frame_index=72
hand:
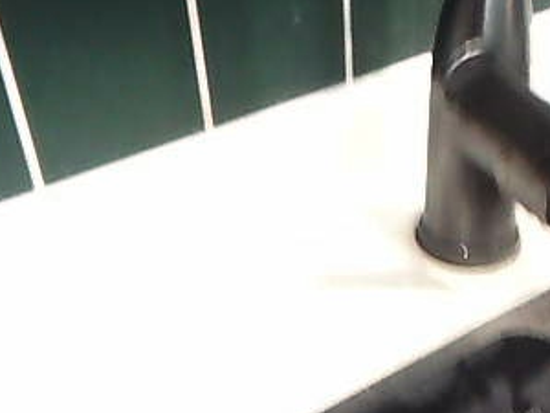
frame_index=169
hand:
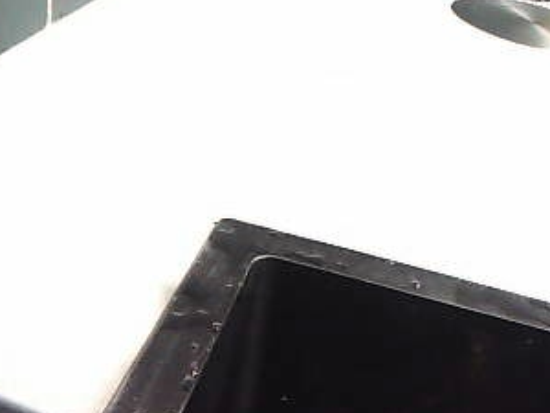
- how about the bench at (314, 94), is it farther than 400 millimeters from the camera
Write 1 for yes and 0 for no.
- 1
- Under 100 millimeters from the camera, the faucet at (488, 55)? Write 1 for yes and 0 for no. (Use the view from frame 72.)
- 0
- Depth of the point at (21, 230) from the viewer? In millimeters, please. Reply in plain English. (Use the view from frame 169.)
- Looks like 385 millimeters.
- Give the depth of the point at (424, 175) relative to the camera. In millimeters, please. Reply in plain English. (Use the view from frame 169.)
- The depth is 500 millimeters.
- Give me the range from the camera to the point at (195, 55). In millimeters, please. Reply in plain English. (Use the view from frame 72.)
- Close to 353 millimeters.
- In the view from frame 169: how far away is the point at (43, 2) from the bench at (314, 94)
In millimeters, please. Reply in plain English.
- Looks like 208 millimeters.
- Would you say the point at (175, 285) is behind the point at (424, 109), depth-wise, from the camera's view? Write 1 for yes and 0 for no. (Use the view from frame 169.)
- 0
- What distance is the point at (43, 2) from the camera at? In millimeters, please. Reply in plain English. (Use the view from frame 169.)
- The camera is 438 millimeters from the point at (43, 2).
